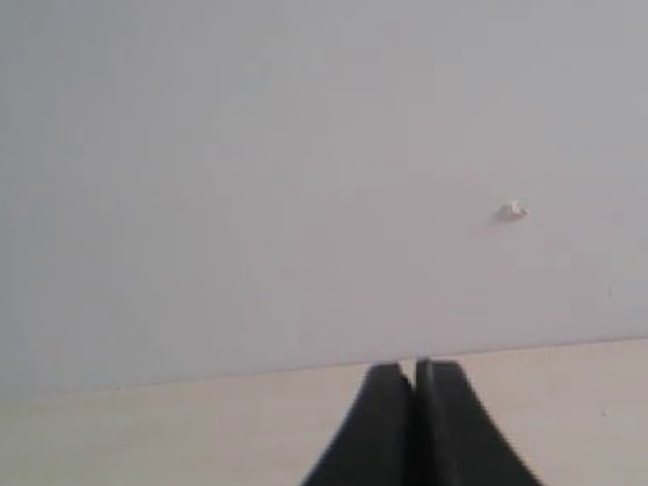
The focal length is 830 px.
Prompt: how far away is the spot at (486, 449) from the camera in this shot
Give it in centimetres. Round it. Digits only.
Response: 9

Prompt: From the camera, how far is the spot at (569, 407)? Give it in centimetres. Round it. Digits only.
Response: 62

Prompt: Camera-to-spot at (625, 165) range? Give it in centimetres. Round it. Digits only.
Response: 64

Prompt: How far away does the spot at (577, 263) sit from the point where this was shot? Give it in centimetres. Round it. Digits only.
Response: 68

